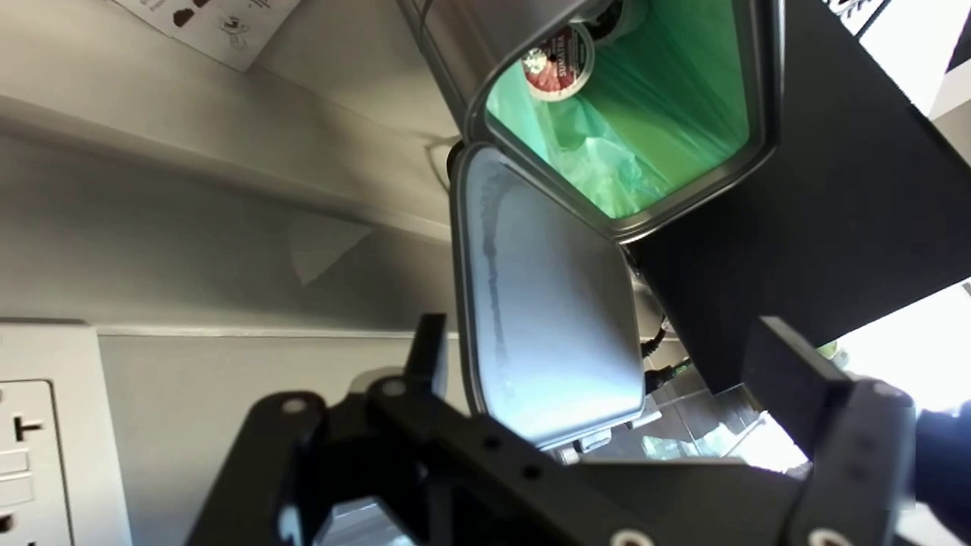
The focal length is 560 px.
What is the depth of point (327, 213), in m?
0.39
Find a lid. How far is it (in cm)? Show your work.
Location: (548, 319)
Edge pixels: (539, 191), (558, 443)
Size in the image = sqrt((558 - 539)^2 + (443 - 191)^2) = 253 px
Real size ≈ 10.5 cm
Distance = focal length * real size / size in the image = 560 * 10.5 / 253 = 23.2 cm
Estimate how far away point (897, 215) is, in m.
0.40
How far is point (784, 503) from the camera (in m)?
0.08
